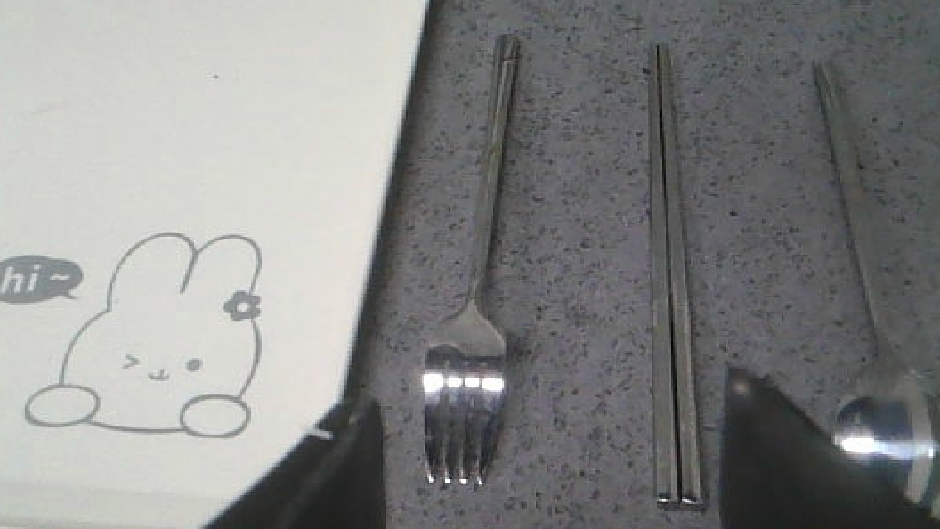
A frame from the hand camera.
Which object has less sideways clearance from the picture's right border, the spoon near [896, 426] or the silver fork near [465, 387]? The spoon
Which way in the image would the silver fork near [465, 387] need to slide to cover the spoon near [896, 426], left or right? Right
